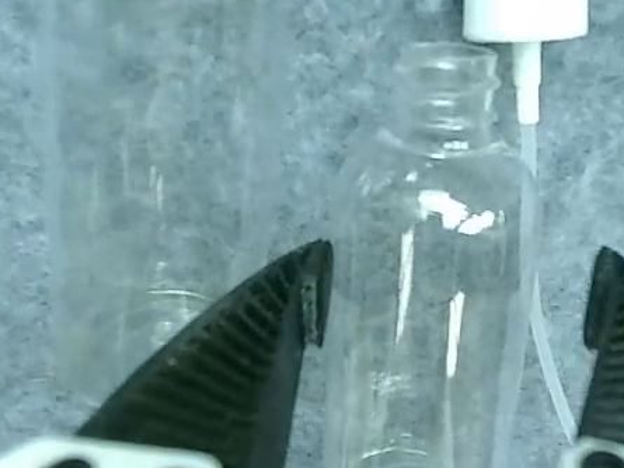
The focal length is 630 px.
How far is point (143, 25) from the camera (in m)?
0.135
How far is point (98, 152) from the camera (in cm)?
14.5
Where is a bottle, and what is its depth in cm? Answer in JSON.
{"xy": [163, 143], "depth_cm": 14.3}
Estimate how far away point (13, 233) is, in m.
0.154
